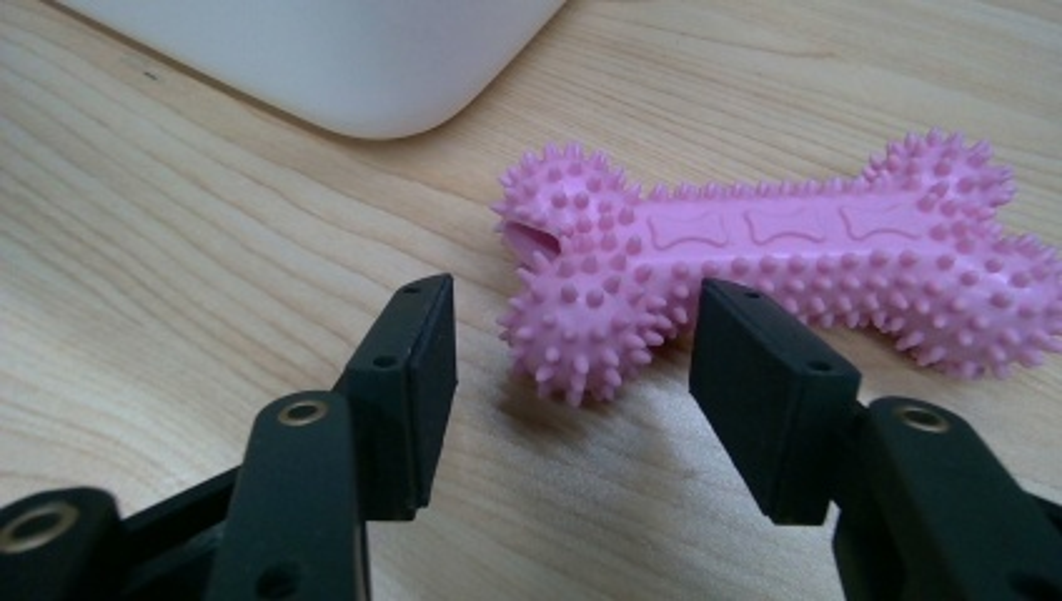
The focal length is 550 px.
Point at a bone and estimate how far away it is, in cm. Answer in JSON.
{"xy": [762, 266], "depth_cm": 9.4}
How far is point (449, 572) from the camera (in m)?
0.106
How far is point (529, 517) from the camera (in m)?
0.111
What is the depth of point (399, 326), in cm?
8.2
